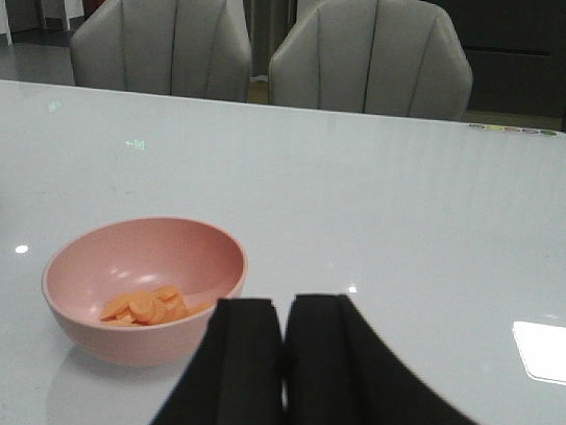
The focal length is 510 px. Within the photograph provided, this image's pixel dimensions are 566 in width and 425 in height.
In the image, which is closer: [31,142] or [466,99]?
[31,142]

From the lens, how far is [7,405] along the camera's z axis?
0.313 meters

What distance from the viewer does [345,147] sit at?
0.741 meters

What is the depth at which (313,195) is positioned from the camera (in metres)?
0.592

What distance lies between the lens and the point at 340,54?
1263 millimetres

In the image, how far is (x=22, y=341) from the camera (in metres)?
0.361

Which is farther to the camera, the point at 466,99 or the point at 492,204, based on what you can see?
the point at 466,99

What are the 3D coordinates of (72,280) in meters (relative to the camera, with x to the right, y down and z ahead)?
(-0.151, 0.049, 0.369)

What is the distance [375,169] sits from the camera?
672mm

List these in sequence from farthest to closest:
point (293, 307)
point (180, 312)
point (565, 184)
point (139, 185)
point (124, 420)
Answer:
point (565, 184)
point (139, 185)
point (180, 312)
point (124, 420)
point (293, 307)

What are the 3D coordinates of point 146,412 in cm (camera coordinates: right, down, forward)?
(-8.3, 12.1, 31.5)

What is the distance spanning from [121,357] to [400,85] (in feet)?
3.566

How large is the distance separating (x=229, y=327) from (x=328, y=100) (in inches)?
48.69

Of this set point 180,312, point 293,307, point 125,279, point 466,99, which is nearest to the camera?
point 293,307

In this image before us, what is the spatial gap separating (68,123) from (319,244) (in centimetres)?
48.2

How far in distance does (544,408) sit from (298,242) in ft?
0.789

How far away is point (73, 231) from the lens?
0.494 metres

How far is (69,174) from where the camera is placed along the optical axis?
0.607 meters

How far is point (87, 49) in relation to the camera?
1.282 m

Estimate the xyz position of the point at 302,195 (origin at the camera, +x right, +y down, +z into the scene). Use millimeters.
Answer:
(23, -19, 590)

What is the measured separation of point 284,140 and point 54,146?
0.317 m

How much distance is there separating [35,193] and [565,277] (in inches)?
21.12

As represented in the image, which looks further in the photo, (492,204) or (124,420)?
(492,204)
